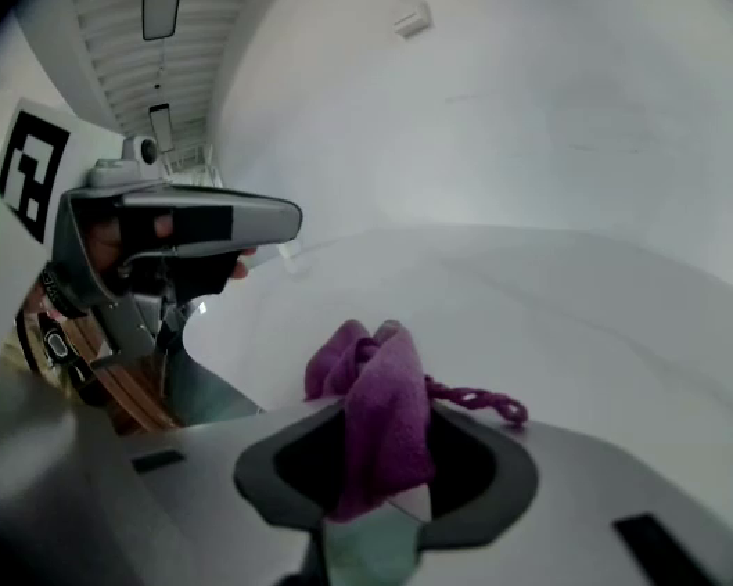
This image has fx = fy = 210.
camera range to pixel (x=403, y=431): 7 centimeters
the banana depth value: banana not found
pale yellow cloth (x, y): no pale yellow cloth visible
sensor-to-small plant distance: no small plant in view
